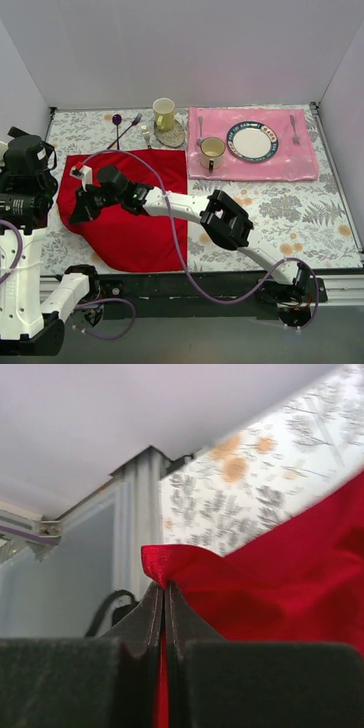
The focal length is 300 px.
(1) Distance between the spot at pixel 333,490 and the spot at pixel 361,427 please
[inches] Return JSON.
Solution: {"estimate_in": 2.2}
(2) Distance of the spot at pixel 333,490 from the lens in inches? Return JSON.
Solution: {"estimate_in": 9.6}
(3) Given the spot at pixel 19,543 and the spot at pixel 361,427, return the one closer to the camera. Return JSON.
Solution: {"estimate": "spot at pixel 361,427"}
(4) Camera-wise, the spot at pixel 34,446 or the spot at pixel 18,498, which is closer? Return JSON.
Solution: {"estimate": "spot at pixel 34,446"}
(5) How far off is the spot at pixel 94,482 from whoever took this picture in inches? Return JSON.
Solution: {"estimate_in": 18.9}
